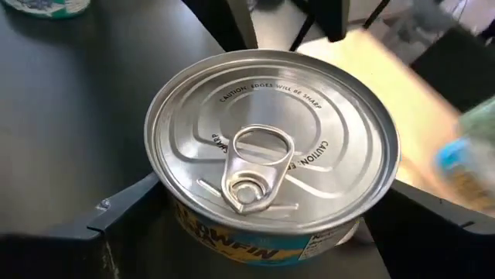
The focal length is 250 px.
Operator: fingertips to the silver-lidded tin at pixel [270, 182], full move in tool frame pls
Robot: left: 0.1 inches, then up: 0.7 inches, then back: 1.2 inches
